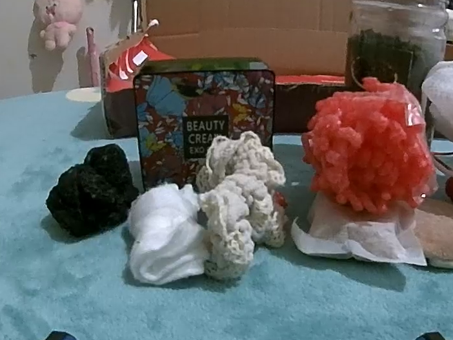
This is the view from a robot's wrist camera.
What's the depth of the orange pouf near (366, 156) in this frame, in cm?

13.7cm

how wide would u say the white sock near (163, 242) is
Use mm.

27mm

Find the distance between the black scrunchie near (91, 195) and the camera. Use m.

0.153m

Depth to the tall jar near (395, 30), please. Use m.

0.173m

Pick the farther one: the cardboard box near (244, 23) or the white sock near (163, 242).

The cardboard box

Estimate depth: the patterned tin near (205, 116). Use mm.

185mm

